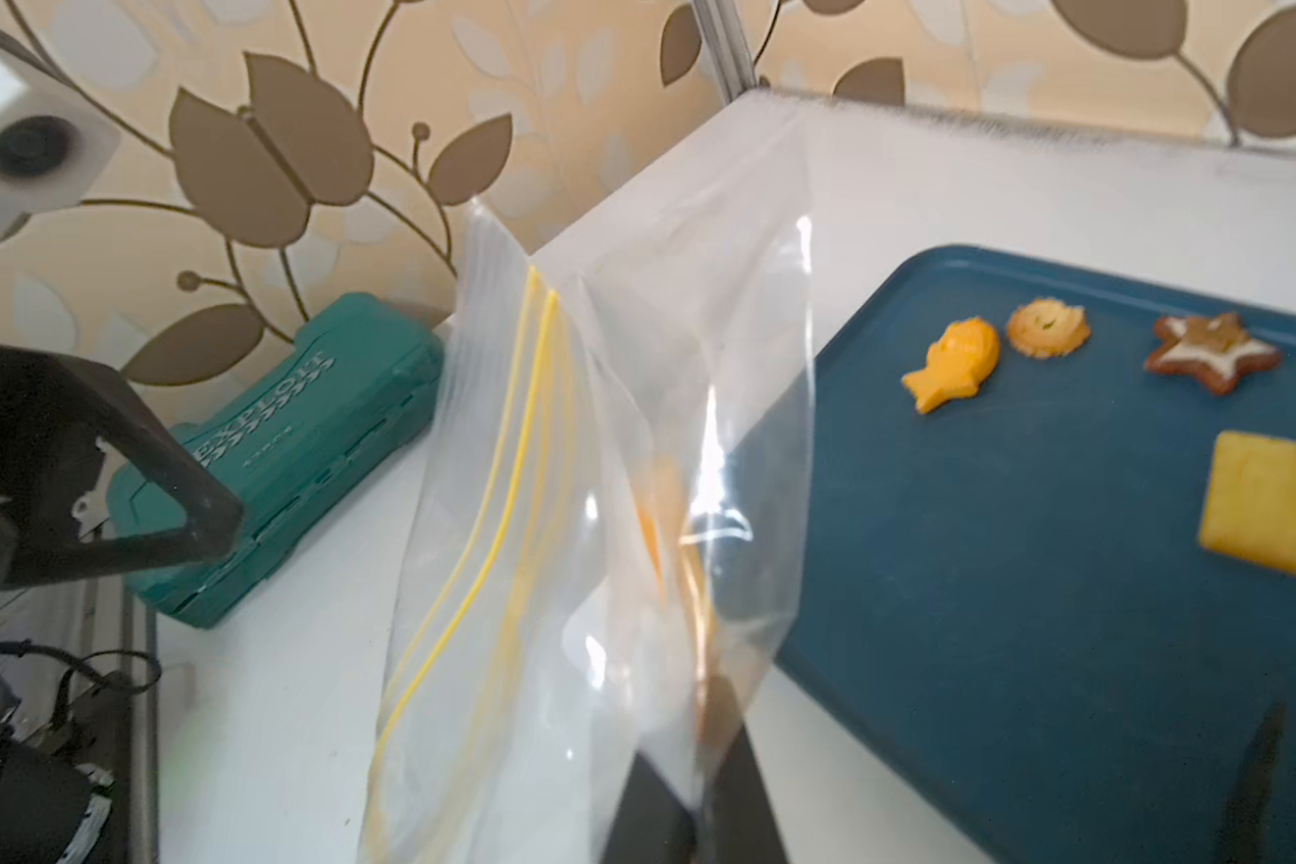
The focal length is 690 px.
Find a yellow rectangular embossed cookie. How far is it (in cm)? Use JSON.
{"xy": [1261, 526], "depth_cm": 26.3}
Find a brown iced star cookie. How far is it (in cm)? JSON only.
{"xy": [1213, 352], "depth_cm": 31.9}
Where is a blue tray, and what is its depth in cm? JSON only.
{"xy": [1057, 662], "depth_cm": 26.3}
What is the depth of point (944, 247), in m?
0.44
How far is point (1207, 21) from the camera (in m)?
0.42
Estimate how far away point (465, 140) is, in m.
0.69
